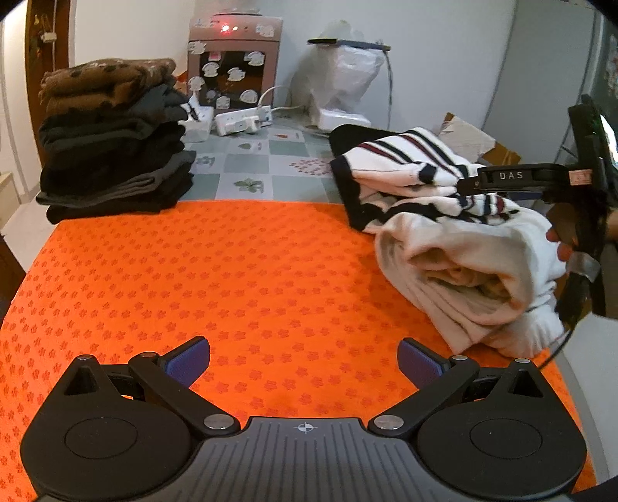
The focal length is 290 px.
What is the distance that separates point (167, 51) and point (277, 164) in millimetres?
723

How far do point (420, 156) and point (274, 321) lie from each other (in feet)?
1.08

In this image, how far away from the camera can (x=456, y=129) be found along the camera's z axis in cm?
100.3

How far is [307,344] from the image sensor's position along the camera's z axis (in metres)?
0.30

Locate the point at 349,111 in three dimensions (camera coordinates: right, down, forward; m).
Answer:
(0.123, -0.445, 0.723)

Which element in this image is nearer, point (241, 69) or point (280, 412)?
point (280, 412)

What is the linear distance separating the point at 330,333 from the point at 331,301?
0.149ft

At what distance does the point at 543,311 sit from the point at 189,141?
0.80 meters

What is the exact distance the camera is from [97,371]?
7.1cm

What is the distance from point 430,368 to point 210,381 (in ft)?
0.71

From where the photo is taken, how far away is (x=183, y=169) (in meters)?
0.48

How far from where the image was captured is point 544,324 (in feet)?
0.86

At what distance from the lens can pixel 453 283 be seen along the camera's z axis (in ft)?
0.99

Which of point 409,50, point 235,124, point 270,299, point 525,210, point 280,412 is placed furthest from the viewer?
point 409,50

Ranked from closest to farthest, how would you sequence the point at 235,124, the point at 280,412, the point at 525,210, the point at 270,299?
1. the point at 280,412
2. the point at 270,299
3. the point at 525,210
4. the point at 235,124

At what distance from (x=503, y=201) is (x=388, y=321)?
0.26 meters

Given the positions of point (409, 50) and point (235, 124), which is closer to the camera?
point (235, 124)

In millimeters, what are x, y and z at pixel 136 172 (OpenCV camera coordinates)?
(-259, -149, 373)

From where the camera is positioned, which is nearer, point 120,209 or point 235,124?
point 120,209

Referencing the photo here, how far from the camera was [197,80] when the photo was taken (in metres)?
0.68

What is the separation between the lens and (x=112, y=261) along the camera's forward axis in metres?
0.33

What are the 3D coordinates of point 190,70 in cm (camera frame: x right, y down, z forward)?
(-33.9, -58.5, 65.2)

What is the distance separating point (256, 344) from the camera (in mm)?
288
